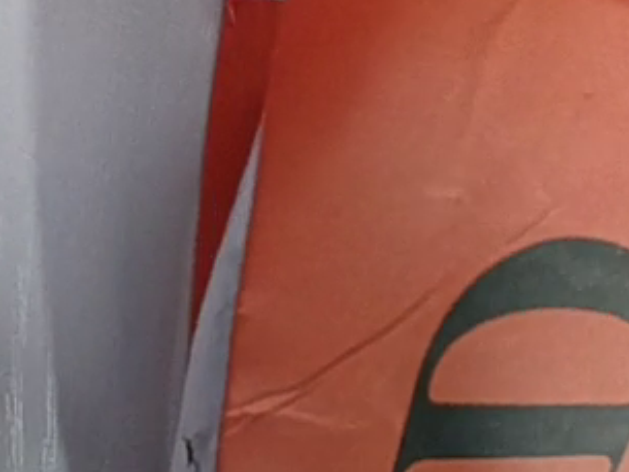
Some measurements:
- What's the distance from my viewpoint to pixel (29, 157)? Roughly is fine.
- 7 cm
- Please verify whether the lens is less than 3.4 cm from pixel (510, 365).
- nope
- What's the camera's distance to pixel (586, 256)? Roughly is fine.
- 7 cm
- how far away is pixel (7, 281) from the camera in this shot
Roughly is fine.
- 7 cm
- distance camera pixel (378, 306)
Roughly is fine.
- 6 cm
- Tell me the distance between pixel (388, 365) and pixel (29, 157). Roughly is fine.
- 4 cm
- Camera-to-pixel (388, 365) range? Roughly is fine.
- 7 cm
